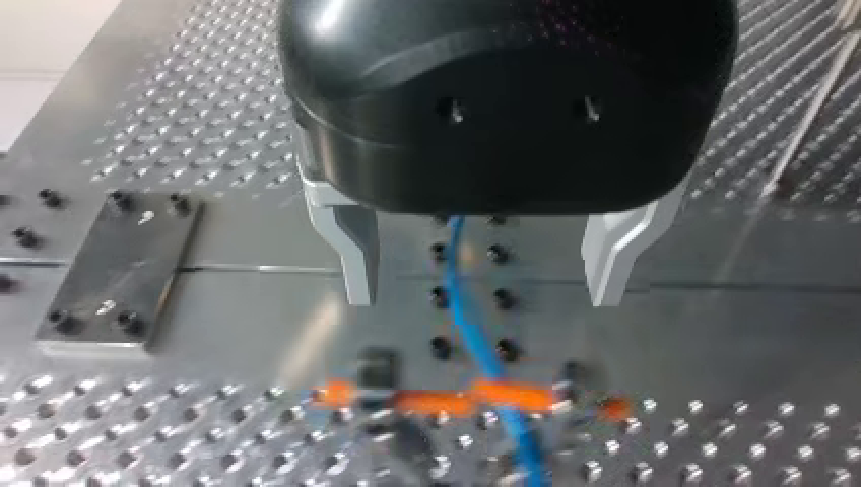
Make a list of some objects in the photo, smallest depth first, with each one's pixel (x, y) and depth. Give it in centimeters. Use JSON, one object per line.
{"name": "black bolt", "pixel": [61, 321], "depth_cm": 27.3}
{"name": "black bolt", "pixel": [128, 321], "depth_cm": 27.8}
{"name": "black bolt", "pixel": [441, 348], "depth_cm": 27.9}
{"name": "black bolt", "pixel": [506, 350], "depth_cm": 28.1}
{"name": "blue cable", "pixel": [474, 339], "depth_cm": 28.6}
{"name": "metal plate", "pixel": [114, 293], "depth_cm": 29.1}
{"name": "black bolt", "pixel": [504, 299], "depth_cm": 29.6}
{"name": "black bolt", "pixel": [439, 299], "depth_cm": 29.6}
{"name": "black bolt", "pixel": [25, 236], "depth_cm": 31.1}
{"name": "black bolt", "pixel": [498, 254], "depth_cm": 31.9}
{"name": "black bolt", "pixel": [439, 250], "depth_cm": 32.1}
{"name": "black bolt", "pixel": [120, 201], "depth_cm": 32.6}
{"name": "black bolt", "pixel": [179, 203], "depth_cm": 32.7}
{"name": "black bolt", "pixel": [47, 197], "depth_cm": 33.1}
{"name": "thin metal rod", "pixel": [797, 141], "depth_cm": 34.1}

